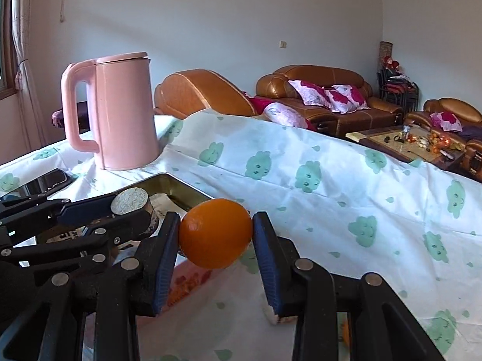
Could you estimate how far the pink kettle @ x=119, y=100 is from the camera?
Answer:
392 mm
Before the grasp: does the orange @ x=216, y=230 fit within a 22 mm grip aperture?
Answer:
nope
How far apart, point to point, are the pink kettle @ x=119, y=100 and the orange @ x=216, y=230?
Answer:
356 mm
